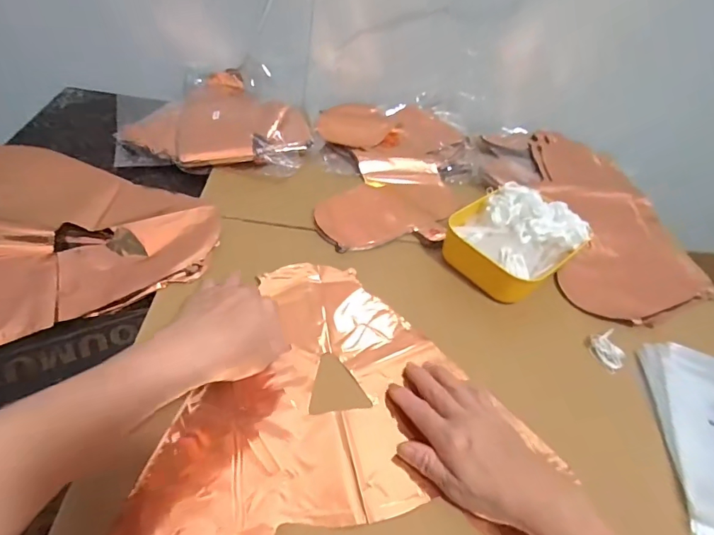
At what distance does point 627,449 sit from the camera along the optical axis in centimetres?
46.9

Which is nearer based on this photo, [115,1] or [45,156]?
[45,156]

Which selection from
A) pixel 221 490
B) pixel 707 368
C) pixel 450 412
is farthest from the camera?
pixel 707 368

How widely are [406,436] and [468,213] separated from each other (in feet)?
1.098

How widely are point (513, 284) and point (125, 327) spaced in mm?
450

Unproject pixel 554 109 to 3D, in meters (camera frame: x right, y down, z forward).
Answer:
(0.382, -0.308, 0.897)

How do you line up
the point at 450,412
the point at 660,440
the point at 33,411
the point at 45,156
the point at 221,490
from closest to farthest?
1. the point at 33,411
2. the point at 221,490
3. the point at 450,412
4. the point at 660,440
5. the point at 45,156

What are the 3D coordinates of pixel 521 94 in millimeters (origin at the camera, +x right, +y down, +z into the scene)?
(330, -351, 928)

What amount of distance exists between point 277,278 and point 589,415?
1.250 feet

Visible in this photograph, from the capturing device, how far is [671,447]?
463 millimetres

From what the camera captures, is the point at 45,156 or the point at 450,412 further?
the point at 45,156

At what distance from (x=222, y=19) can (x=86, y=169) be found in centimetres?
38.1

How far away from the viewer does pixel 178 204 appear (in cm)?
59.8

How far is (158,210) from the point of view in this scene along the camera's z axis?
589mm

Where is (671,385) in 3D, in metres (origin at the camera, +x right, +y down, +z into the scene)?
(0.342, 0.129, 0.510)

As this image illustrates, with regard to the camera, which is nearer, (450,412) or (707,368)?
(450,412)

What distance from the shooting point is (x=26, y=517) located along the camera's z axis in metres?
0.251

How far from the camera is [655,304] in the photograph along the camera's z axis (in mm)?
651

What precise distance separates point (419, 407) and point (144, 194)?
18.58 inches

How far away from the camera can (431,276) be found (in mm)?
605

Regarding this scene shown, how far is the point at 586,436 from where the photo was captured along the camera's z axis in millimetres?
489

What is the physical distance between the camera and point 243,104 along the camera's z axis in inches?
30.32

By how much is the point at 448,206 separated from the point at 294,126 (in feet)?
0.968
